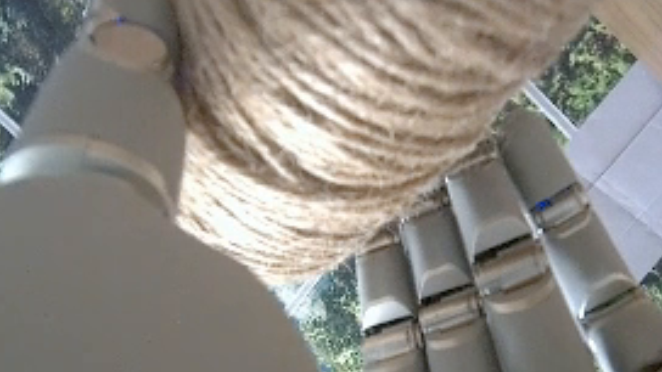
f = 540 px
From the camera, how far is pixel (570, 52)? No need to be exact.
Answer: About 56 cm.
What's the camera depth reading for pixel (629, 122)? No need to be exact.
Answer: 55 cm or so.
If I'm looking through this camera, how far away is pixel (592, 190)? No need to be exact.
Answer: Its depth is about 56 cm.
